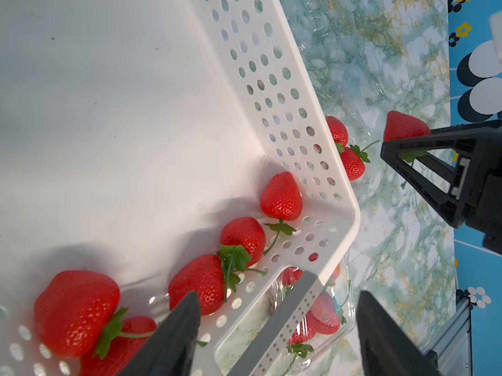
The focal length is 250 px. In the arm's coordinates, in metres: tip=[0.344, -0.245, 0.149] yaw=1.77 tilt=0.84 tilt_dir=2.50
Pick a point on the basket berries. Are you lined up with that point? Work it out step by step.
Basket berries: at (76, 308)
Spot straight below the gripper: (164, 238)
Offset right in the image: about -0.054 m
Offset up in the image: about -0.026 m
Image right, in the arm's axes = (cos(yaw), sin(yaw)) = (cos(1.77), sin(1.77)) = (-0.198, 0.980)
Image up, in the arm's axes = (-sin(yaw), cos(yaw)) = (-0.980, -0.198)
Move = offset right * image right + offset up * image up = -0.054 * (-0.198, 0.980) + (-0.026) * (-0.980, -0.198) = (0.036, -0.048) m
Goal = tip + move = (0.344, -0.245) + (0.036, -0.048) = (0.380, -0.293) m
Distance to move = sqrt(0.036^2 + (-0.048)^2) = 0.060 m
Lined up (within 0.02 m)? 0.060 >= 0.02, so no
